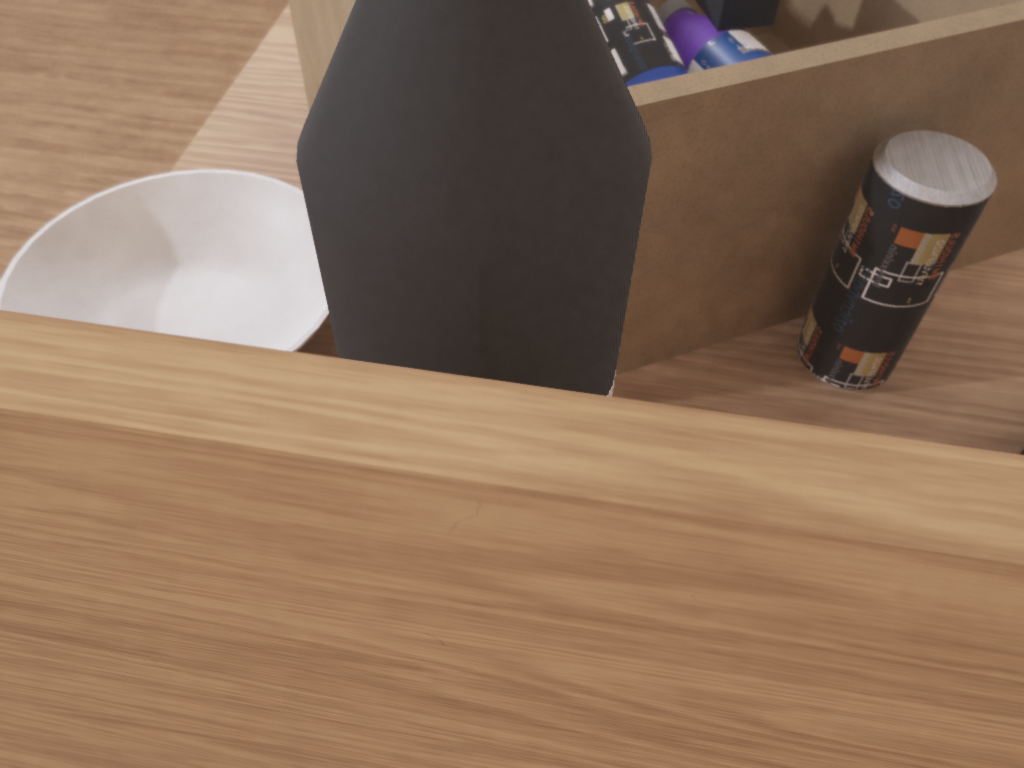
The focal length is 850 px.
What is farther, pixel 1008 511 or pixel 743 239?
pixel 743 239

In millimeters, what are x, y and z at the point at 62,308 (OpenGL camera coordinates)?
(-250, 42, -471)

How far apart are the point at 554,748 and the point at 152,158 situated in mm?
1817

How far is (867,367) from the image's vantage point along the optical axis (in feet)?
1.454

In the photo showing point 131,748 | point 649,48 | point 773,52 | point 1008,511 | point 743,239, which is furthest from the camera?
point 773,52

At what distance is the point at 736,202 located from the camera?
0.400 meters

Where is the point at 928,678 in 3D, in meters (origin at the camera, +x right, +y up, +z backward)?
(0.075, -0.053, -0.153)

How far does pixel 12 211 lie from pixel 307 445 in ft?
5.987

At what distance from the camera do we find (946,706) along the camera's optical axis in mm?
160

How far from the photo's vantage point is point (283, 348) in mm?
457

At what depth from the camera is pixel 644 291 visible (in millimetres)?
423

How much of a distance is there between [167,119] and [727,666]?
1.980 m

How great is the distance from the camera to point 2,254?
1575 millimetres

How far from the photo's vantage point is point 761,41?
0.696m

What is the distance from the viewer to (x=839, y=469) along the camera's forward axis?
0.130 metres

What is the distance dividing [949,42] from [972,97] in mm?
47

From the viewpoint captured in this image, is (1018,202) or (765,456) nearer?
(765,456)
